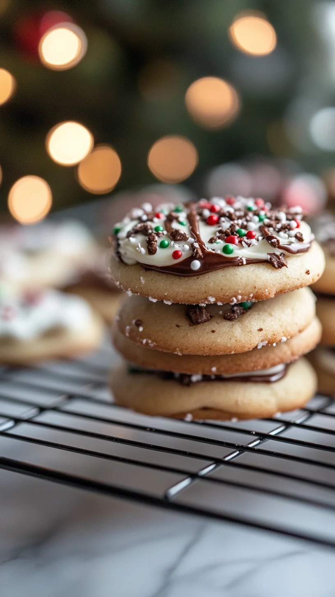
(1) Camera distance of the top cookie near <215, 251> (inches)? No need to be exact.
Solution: 11 inches
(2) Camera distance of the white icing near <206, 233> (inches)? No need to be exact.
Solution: 12 inches
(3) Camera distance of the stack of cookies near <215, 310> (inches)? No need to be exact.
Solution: 12 inches
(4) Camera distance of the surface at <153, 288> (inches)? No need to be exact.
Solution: 12 inches
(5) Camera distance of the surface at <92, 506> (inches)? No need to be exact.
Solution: 12 inches
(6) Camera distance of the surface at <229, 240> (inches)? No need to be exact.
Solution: 12 inches
